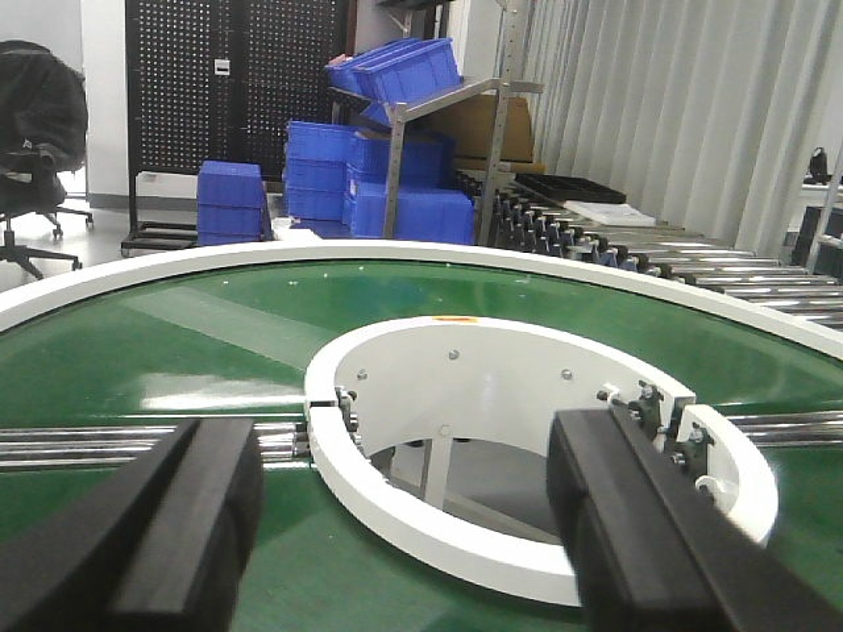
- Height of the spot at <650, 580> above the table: 14.9 in
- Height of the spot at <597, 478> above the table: 14.9 in
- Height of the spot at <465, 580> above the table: 0.0 in
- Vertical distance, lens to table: 17.1 in
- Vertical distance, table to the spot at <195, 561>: 14.6 in
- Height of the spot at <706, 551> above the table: 14.9 in
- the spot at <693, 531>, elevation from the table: 14.9 in
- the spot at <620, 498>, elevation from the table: 14.9 in
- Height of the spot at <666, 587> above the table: 14.9 in
